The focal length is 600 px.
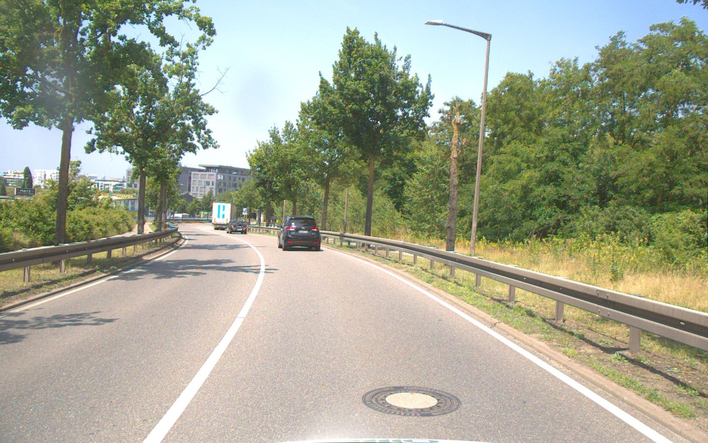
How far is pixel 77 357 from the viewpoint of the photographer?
6619 mm

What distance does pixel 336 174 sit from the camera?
40681 millimetres

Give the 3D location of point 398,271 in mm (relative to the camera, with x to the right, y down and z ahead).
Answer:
(1106, 1450, 16926)

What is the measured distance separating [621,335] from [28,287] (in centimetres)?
1050

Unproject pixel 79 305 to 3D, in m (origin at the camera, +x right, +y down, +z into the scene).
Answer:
(-4.95, 1.46, 10.50)

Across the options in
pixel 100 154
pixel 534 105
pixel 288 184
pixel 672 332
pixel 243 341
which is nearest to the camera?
pixel 672 332

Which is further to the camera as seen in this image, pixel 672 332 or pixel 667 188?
pixel 667 188

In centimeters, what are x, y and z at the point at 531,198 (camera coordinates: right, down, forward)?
(986, -105, 3416)

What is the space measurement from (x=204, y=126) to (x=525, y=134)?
822 inches

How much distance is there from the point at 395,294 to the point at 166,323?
5.10m

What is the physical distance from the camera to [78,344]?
728 centimetres

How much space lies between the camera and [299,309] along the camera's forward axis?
10218 millimetres

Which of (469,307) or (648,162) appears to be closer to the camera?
(469,307)

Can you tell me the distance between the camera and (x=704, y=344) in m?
5.04

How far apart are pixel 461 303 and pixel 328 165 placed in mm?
30122

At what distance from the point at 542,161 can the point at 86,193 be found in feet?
104

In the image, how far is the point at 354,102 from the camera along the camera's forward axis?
2659 cm

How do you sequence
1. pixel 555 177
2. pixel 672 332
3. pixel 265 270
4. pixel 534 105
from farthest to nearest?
pixel 534 105
pixel 555 177
pixel 265 270
pixel 672 332

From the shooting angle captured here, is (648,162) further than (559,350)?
Yes

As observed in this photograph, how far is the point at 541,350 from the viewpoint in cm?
712

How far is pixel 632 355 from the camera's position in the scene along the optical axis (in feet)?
21.7

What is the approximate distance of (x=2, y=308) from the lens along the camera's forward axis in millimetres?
9611

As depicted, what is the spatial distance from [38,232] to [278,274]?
11.9m
